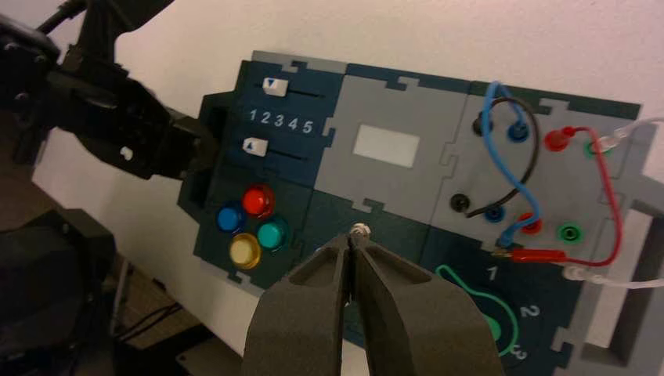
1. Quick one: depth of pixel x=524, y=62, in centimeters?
~26.5cm
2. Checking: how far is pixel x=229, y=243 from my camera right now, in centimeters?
~31.6cm
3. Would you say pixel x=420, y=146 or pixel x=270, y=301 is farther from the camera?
Pixel x=420, y=146
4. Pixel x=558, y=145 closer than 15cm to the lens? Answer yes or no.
No
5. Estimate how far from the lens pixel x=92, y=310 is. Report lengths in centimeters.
~36.8cm
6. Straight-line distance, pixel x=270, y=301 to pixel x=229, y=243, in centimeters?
~25.1cm
